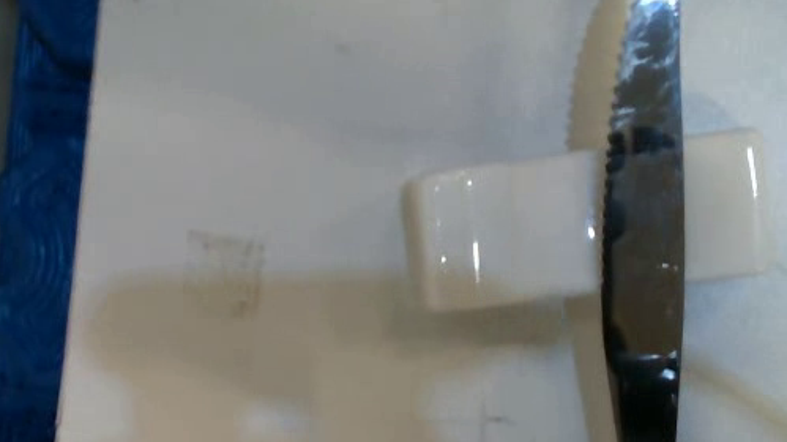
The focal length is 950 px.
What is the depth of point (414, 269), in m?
0.220
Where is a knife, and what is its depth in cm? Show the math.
Location: (642, 213)
Edges: (603, 314), (682, 314)
Size in the image = 682 - 603 = 79 px
Physical size: about 1.7 cm
Distance = focal length * physical size / size in the image = 950 * 1.7 / 79 = 20.4 cm
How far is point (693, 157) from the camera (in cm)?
20.2
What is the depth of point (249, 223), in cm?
22.7
